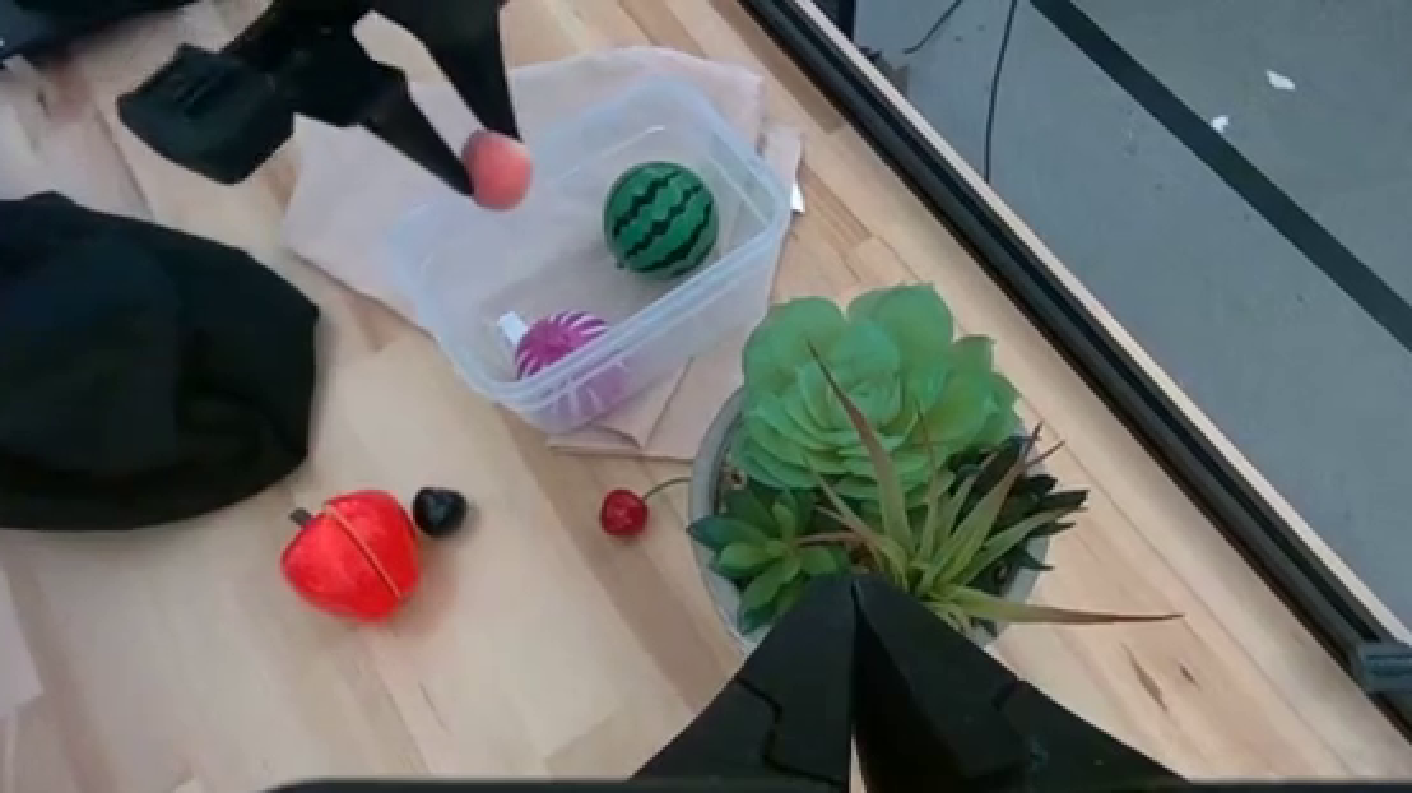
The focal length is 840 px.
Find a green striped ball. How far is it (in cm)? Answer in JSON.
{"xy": [663, 205], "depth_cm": 41.6}
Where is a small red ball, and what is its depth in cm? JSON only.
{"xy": [623, 513], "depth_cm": 40.7}
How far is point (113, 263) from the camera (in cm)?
43.6
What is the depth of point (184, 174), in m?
0.502
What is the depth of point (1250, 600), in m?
0.411
